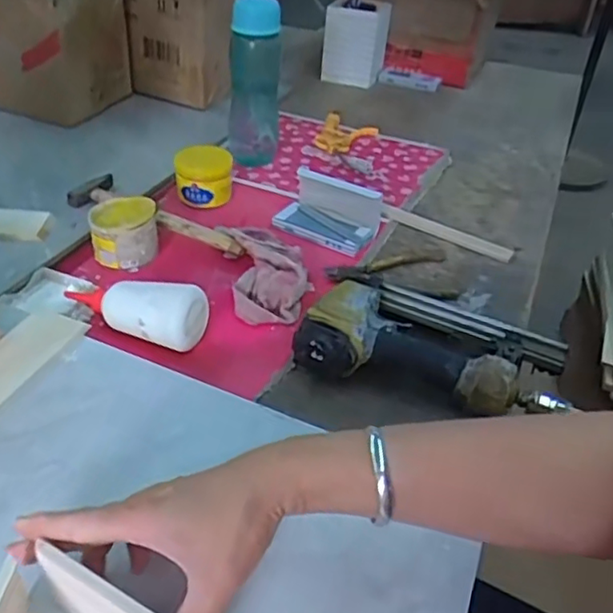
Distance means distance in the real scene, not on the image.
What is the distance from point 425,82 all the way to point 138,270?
2.864 ft

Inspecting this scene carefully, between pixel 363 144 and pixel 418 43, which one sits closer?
pixel 363 144

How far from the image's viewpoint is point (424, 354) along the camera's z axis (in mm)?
568

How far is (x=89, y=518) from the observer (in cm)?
36.1

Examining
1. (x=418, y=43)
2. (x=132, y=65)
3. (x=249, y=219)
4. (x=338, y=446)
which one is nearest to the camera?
(x=338, y=446)

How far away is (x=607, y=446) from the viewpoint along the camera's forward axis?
35.1 cm

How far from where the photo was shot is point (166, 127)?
40.65 inches

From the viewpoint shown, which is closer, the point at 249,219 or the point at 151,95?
the point at 249,219

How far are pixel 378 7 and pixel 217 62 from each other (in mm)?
460

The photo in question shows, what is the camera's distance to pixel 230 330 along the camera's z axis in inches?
25.48

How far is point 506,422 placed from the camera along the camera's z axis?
0.39 meters

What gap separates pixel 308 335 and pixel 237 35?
0.53 metres

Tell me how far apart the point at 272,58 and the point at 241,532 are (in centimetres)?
74.1

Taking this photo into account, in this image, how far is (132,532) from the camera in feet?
1.16

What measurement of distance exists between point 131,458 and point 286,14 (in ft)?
5.60

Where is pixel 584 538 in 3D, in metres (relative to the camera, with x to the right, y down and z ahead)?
(0.155, 0.129, 0.358)

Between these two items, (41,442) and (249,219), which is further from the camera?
(249,219)

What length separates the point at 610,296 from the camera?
2.637ft

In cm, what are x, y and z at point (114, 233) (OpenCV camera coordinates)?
(-21.9, -8.3, 69.2)

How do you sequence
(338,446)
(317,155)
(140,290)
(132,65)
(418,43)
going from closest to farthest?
(338,446), (140,290), (317,155), (132,65), (418,43)

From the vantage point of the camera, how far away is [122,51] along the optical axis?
1080 mm

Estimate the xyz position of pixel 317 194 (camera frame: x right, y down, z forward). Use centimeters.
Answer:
(1.5, -15.4, 84.5)
